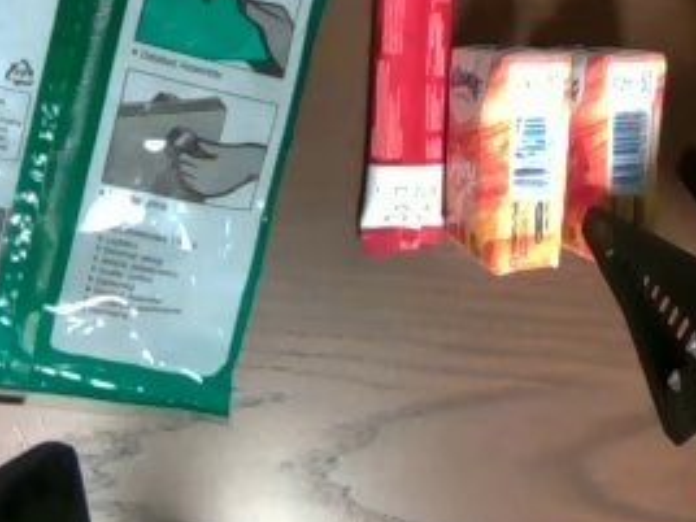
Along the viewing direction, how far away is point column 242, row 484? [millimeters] 344
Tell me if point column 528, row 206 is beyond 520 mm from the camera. Nope.
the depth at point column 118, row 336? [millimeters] 301
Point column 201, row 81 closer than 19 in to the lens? Yep.
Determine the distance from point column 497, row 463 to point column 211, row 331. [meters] 0.141
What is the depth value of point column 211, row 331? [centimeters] 31.0
